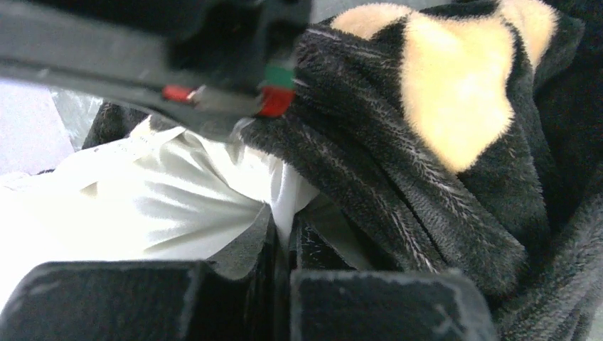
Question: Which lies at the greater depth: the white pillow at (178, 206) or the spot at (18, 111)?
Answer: In this photo, of the white pillow at (178, 206) and the spot at (18, 111), the more distant one is the spot at (18, 111).

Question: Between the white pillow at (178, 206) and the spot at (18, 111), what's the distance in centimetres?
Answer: The distance from the white pillow at (178, 206) to the spot at (18, 111) is 55.9 cm.

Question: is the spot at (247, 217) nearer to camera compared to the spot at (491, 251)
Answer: No.

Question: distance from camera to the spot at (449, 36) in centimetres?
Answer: Along the camera's viewing axis, the spot at (449, 36) is 11.1 cm out.

